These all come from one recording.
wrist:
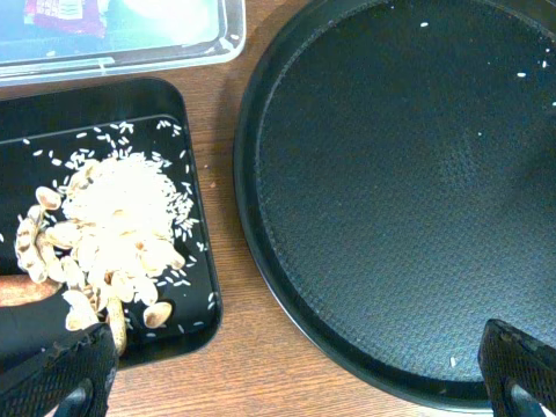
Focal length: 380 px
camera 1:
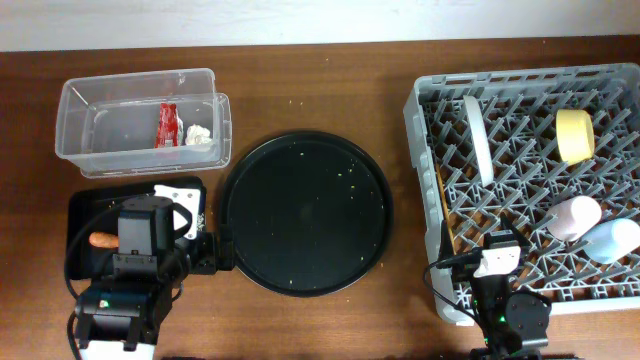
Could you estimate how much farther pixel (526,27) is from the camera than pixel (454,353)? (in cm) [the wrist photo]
5.7 centimeters
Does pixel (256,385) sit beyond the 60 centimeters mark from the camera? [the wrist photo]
no
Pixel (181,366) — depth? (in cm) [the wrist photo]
26.5 centimeters
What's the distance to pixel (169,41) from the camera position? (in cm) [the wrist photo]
30.3 centimeters
